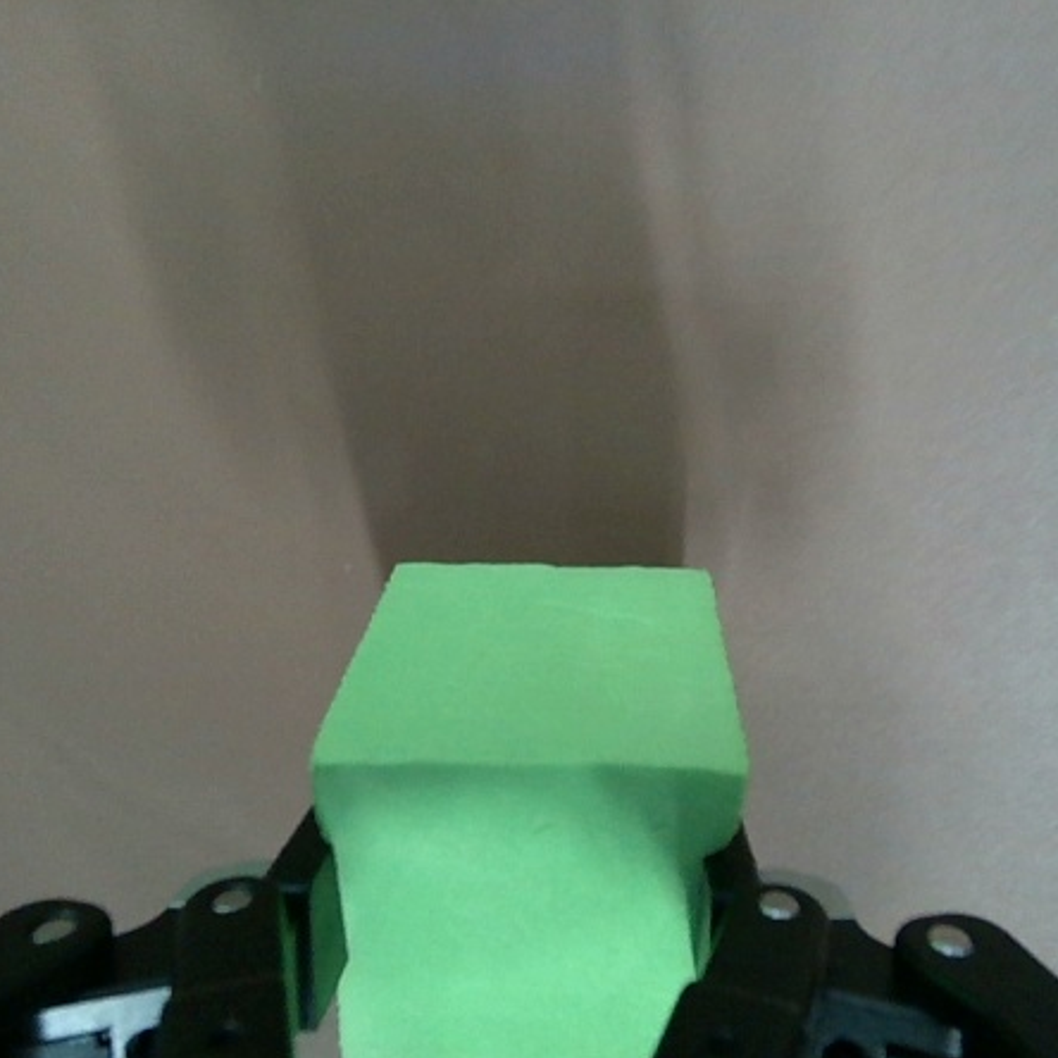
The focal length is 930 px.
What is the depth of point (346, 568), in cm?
22.0
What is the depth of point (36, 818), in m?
0.28
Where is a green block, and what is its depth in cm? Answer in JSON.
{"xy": [530, 751], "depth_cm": 12.3}
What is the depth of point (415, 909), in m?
0.13
